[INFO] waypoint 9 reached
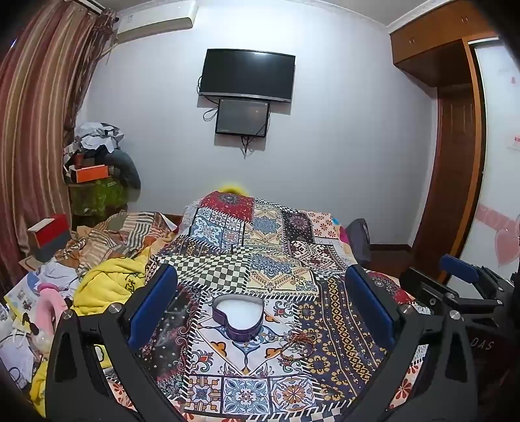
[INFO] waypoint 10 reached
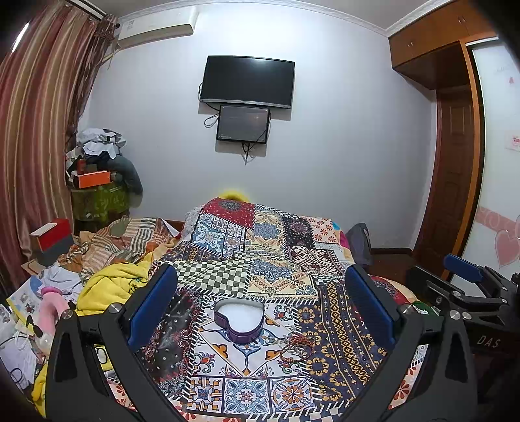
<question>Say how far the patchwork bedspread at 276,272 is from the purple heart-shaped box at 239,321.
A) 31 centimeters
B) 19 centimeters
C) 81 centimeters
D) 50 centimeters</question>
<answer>B</answer>
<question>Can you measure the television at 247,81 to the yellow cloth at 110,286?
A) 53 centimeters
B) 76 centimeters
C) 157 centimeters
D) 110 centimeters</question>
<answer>C</answer>
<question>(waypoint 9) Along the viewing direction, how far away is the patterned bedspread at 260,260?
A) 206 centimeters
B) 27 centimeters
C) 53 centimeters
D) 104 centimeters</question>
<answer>C</answer>
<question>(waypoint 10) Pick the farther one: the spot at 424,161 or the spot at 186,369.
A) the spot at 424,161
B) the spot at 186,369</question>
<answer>A</answer>
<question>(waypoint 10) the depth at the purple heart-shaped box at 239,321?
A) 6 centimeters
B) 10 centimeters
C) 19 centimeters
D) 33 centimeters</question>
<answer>D</answer>
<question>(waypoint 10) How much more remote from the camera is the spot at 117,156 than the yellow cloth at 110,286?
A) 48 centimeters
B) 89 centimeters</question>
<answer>B</answer>
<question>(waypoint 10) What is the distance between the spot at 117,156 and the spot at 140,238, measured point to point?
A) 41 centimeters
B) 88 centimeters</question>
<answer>B</answer>
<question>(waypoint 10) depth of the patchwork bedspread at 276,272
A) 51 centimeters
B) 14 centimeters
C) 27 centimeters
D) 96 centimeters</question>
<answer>A</answer>
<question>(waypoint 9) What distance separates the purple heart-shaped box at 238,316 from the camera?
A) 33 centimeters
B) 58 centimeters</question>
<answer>A</answer>
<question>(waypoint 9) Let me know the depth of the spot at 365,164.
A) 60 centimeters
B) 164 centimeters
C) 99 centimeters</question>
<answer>B</answer>
